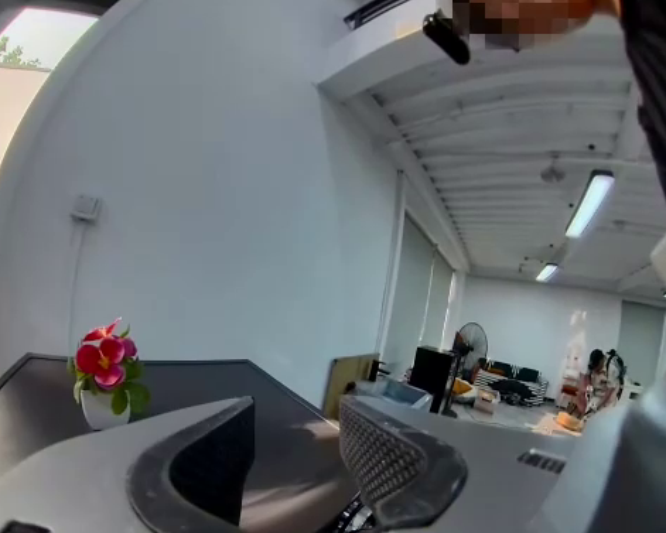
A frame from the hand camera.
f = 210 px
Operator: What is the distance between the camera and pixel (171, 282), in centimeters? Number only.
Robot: 62.9
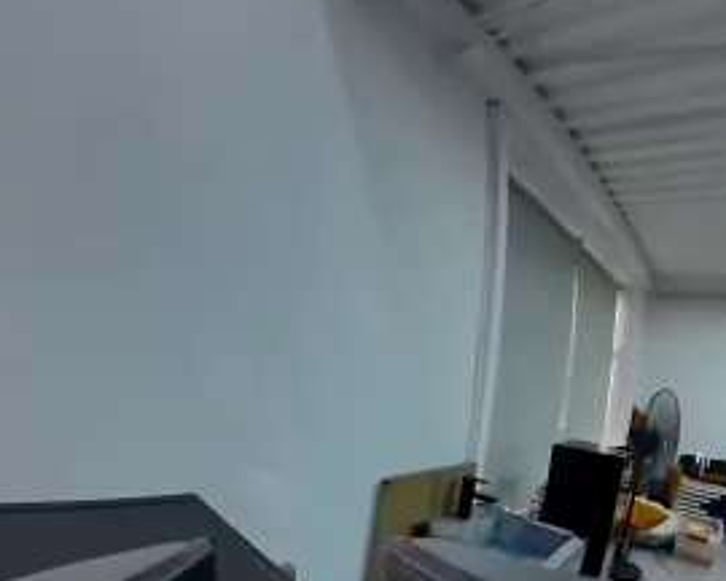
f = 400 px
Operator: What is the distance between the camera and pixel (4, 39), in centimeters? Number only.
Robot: 57.7
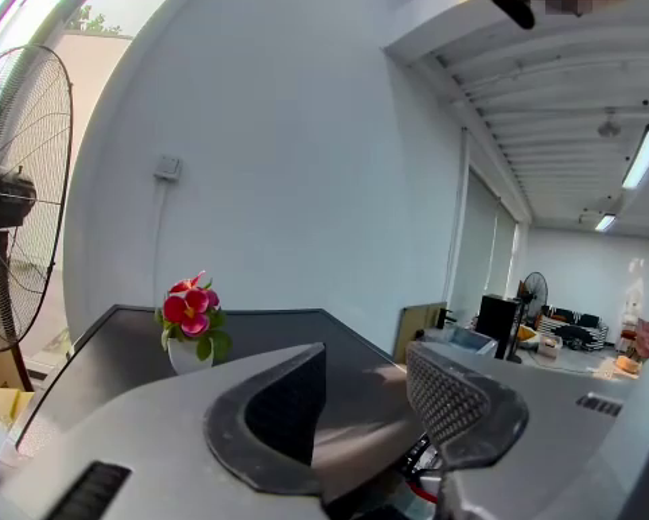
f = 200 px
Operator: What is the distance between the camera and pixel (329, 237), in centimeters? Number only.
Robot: 96.9
